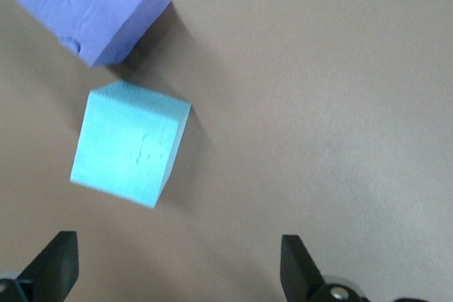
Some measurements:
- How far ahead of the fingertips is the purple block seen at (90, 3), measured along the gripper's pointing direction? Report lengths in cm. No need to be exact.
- About 5 cm.
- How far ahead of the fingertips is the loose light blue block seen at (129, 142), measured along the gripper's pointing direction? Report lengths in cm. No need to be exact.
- About 6 cm.
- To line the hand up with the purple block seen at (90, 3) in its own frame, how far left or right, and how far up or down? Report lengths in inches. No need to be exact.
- 2 in to the left / 5 in up.
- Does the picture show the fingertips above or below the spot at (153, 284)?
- Above.
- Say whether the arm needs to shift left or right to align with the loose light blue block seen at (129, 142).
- Left.
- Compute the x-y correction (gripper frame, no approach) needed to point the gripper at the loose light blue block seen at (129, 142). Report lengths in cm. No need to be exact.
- 3 cm to the left / 4 cm up.
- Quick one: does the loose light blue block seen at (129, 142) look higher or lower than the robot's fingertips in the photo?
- Higher.
